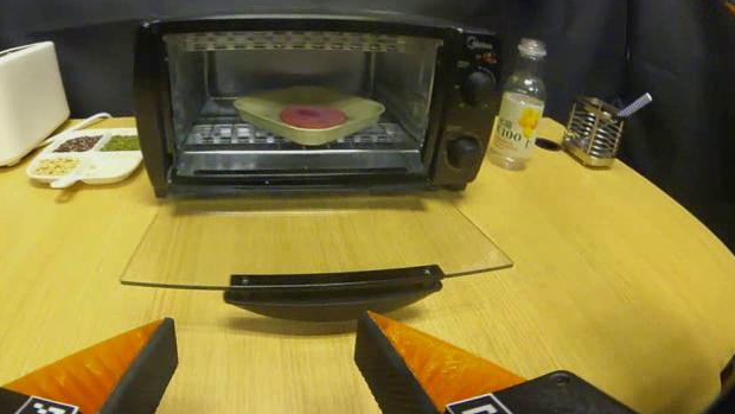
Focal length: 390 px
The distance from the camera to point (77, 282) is 23.1 centimetres.
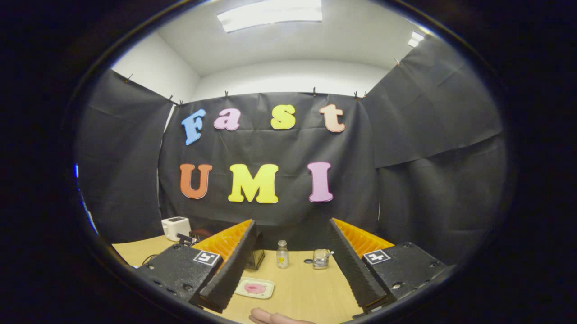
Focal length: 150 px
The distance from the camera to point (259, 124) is 103.2 centimetres.
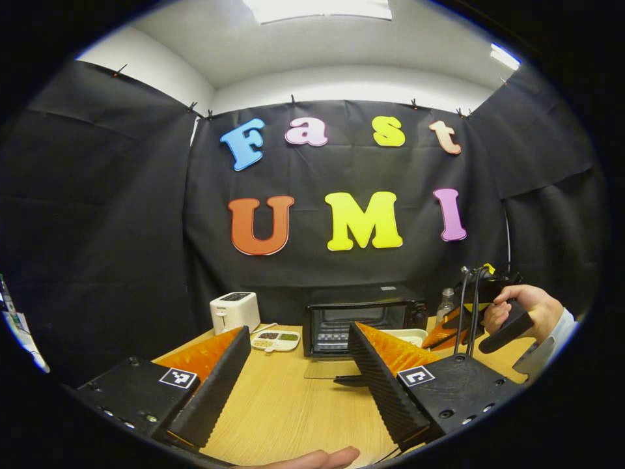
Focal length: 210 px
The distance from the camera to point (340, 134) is 97.7 centimetres.
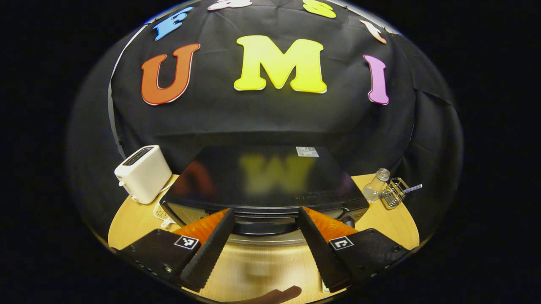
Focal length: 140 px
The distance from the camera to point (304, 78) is 38.9 centimetres.
